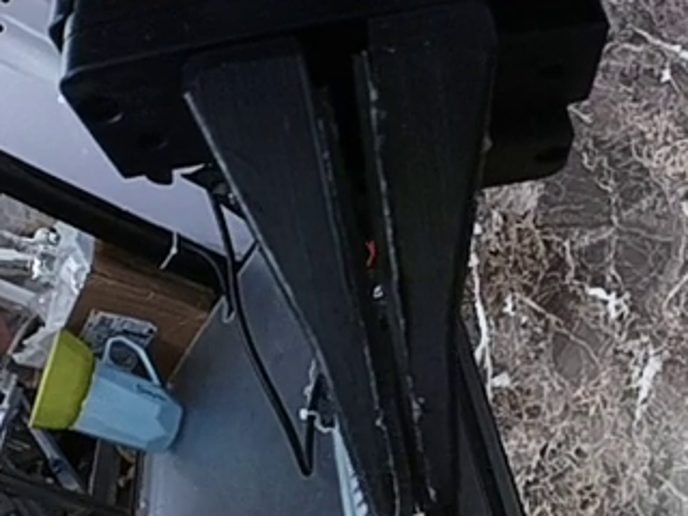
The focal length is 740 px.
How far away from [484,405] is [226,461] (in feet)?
1.093

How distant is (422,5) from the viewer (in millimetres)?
109

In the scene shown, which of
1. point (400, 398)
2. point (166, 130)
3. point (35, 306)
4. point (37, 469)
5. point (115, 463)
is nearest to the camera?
point (400, 398)

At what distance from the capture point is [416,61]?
0.107m

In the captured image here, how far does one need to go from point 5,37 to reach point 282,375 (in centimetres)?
33.0

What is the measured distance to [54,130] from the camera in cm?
70.7

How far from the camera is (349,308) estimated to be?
0.340 ft

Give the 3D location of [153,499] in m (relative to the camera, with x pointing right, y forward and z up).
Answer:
(-0.211, 0.770, -0.267)

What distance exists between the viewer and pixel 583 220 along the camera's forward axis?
1.139 feet

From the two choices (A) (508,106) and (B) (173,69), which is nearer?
(B) (173,69)

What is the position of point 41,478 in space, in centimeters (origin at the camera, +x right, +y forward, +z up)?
(-158.5, 354.9, -116.8)

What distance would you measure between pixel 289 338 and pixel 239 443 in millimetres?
104

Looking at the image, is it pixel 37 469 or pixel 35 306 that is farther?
pixel 37 469

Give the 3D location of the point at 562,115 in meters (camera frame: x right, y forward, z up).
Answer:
(0.046, 0.150, 0.030)

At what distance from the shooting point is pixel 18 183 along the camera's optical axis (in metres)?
0.725

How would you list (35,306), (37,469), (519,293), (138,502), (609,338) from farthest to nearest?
(37,469), (35,306), (138,502), (519,293), (609,338)

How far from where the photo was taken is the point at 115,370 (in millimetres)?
759

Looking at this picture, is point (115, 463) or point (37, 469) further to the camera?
point (115, 463)

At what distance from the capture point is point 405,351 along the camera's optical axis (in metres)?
0.104

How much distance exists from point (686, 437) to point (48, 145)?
2.167 feet

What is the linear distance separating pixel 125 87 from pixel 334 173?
0.041 metres

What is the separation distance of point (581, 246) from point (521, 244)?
0.049 metres

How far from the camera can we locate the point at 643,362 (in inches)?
11.03
